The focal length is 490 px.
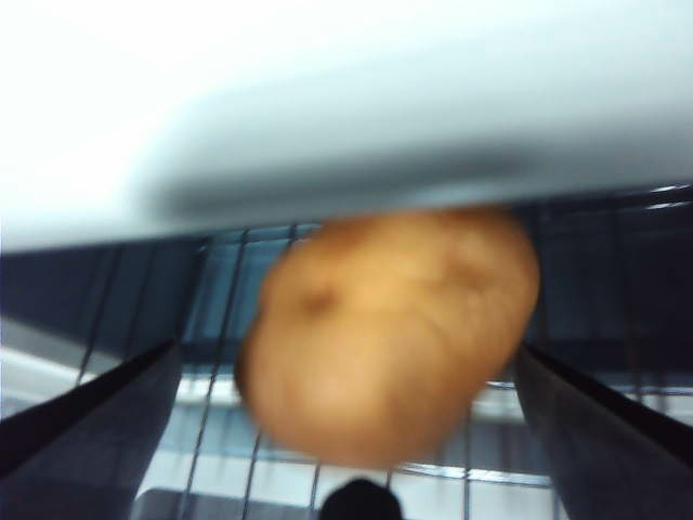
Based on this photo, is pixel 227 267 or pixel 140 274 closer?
pixel 140 274

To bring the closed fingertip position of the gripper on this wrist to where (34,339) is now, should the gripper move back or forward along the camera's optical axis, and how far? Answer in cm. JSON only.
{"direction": "forward", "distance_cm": 5.3}

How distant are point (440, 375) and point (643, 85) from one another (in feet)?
0.21

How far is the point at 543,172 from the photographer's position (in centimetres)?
9.4

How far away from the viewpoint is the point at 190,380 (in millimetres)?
232

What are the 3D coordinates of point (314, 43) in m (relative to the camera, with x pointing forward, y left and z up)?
(0.068, 0.006, 0.030)

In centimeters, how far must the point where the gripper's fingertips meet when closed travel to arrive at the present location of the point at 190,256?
16.0

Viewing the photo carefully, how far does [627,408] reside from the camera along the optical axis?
96 millimetres

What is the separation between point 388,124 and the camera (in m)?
0.08

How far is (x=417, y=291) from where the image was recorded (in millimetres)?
107

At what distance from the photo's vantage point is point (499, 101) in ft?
0.25

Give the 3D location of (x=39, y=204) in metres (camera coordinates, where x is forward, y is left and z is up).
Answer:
(0.117, 0.075, 0.013)

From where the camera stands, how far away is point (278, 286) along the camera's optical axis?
4.77 inches

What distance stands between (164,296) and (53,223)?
122 mm

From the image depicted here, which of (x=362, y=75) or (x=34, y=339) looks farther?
(x=34, y=339)

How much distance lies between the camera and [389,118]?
0.08 metres

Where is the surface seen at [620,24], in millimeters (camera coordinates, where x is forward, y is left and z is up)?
(62, -34, 30)

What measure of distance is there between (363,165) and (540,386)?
7.0cm

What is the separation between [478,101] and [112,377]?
0.09 m

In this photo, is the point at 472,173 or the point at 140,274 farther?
the point at 140,274

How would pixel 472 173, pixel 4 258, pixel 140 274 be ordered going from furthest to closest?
1. pixel 140 274
2. pixel 4 258
3. pixel 472 173

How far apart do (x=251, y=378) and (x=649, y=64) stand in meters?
0.10

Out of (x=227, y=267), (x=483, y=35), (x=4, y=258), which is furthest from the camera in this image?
(x=227, y=267)

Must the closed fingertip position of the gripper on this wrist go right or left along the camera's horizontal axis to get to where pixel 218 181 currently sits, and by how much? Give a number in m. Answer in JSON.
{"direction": "left", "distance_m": 0.029}

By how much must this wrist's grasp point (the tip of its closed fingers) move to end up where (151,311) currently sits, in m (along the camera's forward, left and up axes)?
(0.102, 0.098, 0.000)

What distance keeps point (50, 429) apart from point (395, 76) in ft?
0.27

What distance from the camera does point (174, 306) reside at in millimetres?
249
